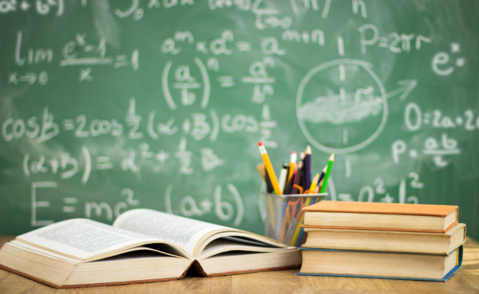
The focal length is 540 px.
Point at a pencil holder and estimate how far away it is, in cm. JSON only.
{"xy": [288, 216], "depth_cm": 80.4}
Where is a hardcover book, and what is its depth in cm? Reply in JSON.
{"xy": [380, 265], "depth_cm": 67.7}
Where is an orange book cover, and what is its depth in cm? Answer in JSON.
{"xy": [382, 208], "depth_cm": 70.0}
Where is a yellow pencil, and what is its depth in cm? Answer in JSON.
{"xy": [269, 169], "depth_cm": 81.9}
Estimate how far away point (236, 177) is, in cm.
110.1
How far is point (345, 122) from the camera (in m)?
1.09
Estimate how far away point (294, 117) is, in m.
1.10
